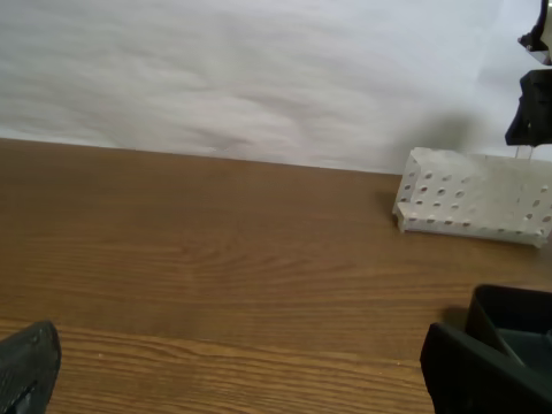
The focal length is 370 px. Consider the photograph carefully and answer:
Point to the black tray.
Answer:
(522, 313)

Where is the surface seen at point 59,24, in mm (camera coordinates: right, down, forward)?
(-312, -263, 505)

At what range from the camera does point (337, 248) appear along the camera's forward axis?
43.9 cm

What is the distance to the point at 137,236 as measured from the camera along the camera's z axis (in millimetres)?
413

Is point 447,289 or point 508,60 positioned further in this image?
point 508,60

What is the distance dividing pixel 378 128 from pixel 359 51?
123 millimetres

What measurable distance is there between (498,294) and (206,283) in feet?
0.862

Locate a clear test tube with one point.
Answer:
(524,151)

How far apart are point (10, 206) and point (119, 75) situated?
247 mm

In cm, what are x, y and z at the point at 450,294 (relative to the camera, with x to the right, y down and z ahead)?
(17.4, 8.9, 39.4)

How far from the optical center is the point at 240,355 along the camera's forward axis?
295 mm

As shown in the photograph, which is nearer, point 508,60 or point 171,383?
point 171,383

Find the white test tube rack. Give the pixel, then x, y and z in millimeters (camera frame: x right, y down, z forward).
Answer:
[482,196], at (243, -13, 467)

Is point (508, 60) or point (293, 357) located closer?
point (293, 357)

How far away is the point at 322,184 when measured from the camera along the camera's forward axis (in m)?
0.584

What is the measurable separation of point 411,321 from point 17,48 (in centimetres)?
63.5

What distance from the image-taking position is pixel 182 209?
18.58 inches

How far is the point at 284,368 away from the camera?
0.290 meters

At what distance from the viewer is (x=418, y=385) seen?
294 mm

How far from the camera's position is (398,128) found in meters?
0.608
